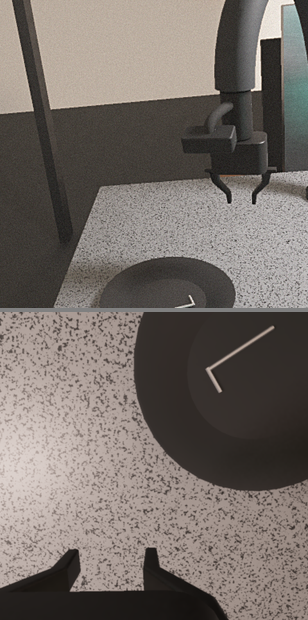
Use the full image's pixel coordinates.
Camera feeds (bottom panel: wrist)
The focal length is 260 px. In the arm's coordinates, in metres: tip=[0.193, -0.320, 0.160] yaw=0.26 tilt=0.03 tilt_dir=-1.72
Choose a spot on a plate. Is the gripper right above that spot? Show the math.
Plate: pixel (263, 398)
Spot straight below the gripper: (140, 484)
Offset right in the picture ≈ 0.109 m
Offset up in the picture ≈ 0.075 m
Picture right, in the arm's axes = (cos(yaw), sin(yaw)) = (cos(0.26), sin(0.26)) = (0.966, 0.257)
Picture up, in the arm's axes = (-sin(yaw), cos(yaw)) = (-0.257, 0.966)
Move = offset right * picture right + offset up * picture up = 0.109 * (0.966, 0.257) + 0.075 * (-0.257, 0.966) = (0.086, 0.100) m
Goal = tip + move = (0.193, -0.320) + (0.086, 0.100) = (0.279, -0.220) m
Distance to move = sqrt(0.086^2 + 0.100^2) = 0.132 m
Lined up (within 0.02 m)? 0.132 >= 0.02, so no
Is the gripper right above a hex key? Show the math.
Hex key: pixel (232, 354)
Spot straight below the gripper: (140, 484)
Offset right in the picture ≈ 0.081 m
Offset up in the picture ≈ 0.110 m
Picture right, in the arm's axes = (cos(yaw), sin(yaw)) = (cos(0.26), sin(0.26)) = (0.966, 0.257)
Picture up, in the arm's axes = (-sin(yaw), cos(yaw)) = (-0.257, 0.966)
Move = offset right * picture right + offset up * picture up = 0.081 * (0.966, 0.257) + 0.110 * (-0.257, 0.966) = (0.050, 0.127) m
Goal = tip + move = (0.193, -0.320) + (0.050, 0.127) = (0.243, -0.193) m
Distance to move = sqrt(0.050^2 + 0.127^2) = 0.136 m
Lined up (within 0.02 m)? 0.136 >= 0.02, so no
